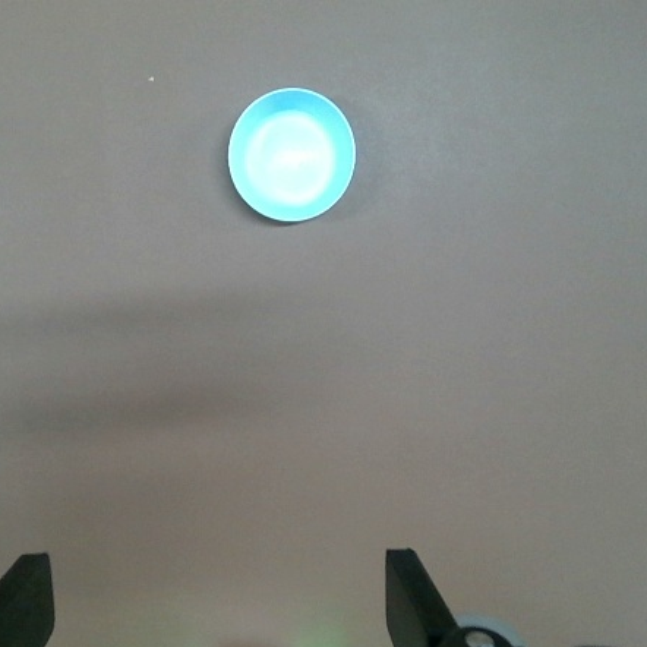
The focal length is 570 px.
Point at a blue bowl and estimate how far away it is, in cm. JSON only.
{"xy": [290, 150], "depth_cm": 56.5}
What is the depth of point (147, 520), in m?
0.661
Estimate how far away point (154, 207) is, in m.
0.581
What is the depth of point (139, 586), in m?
0.681
